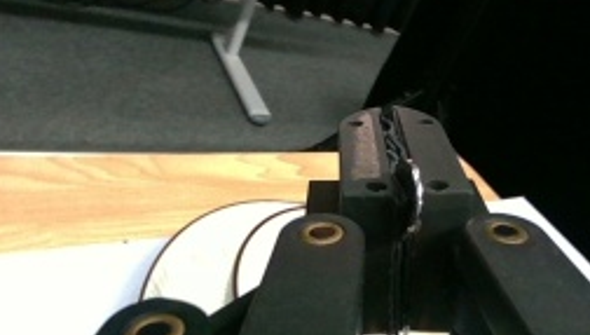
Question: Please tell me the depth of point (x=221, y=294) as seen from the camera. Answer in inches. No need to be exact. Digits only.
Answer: 11

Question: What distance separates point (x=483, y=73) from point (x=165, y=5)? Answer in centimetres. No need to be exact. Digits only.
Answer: 126

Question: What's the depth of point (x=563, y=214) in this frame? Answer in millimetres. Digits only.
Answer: 1132

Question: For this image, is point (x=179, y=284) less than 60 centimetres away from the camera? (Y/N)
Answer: Y

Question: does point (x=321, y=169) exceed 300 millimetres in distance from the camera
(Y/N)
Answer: Y

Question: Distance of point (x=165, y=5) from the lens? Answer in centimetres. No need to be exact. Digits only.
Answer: 198

